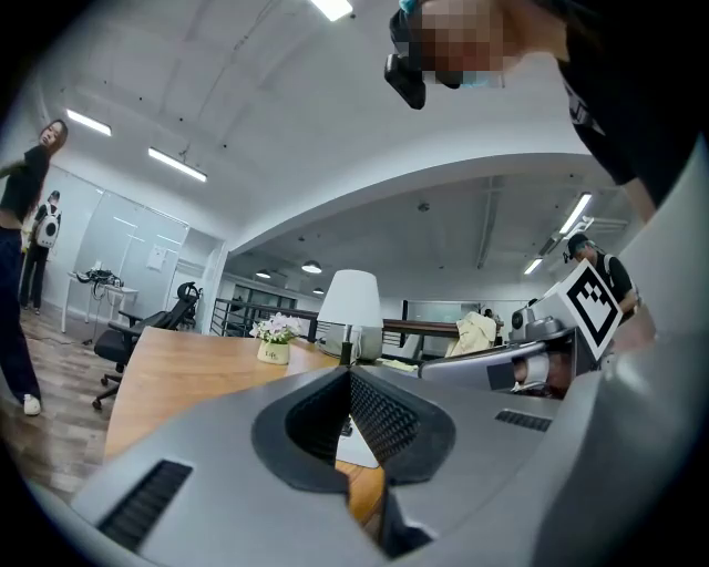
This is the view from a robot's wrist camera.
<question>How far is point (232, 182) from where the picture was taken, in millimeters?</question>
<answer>2913 millimeters.</answer>
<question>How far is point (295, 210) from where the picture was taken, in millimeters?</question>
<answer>2019 millimeters.</answer>
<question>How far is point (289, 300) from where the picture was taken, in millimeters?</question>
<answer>5741 millimeters.</answer>
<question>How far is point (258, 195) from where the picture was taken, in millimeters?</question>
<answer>3296 millimeters.</answer>
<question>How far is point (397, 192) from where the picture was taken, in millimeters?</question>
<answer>1358 millimeters.</answer>
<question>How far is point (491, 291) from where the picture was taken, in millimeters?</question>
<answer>4339 millimeters.</answer>
